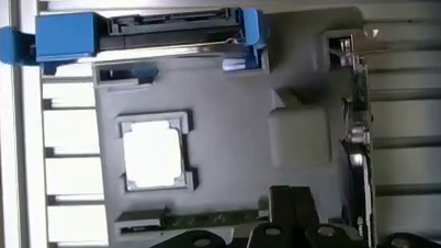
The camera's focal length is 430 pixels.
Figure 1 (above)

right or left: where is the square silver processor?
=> left
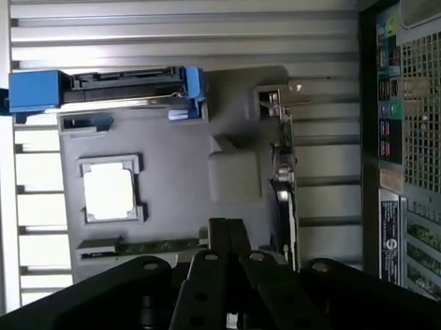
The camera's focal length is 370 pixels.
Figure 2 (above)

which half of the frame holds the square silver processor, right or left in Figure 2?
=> left
